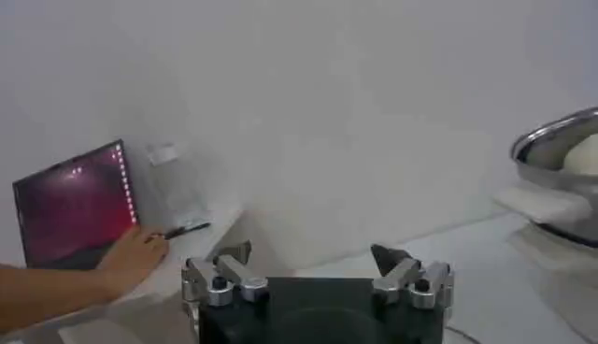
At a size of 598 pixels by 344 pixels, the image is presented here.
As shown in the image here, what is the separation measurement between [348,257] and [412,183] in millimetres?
230

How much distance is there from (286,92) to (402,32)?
27.2 cm

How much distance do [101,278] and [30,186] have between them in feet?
1.933

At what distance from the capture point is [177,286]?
17.20 inches

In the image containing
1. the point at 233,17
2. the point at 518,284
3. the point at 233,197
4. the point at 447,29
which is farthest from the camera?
the point at 233,197

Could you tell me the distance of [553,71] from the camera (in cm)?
61.6

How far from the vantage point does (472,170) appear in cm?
67.4

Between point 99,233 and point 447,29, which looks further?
point 99,233

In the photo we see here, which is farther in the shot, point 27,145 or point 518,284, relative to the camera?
point 27,145

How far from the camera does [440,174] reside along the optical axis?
2.244ft

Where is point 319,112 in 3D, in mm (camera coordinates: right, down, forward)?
(43, -142, 694)

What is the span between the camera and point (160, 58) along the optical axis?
723 mm

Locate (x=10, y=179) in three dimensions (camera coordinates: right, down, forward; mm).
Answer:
(-808, 9, 857)

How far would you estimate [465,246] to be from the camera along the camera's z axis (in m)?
0.619

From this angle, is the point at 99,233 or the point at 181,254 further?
the point at 99,233

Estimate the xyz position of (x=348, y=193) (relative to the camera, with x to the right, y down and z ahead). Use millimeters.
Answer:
(112, 40, 720)

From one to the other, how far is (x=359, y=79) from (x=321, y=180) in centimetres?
23.9

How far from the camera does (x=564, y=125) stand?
43.2 cm

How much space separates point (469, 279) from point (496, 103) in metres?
0.369

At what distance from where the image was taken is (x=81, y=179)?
0.789 meters

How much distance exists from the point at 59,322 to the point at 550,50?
3.260 feet

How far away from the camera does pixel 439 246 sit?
651 millimetres

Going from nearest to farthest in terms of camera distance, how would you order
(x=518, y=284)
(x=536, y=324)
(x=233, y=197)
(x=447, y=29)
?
1. (x=536, y=324)
2. (x=518, y=284)
3. (x=447, y=29)
4. (x=233, y=197)
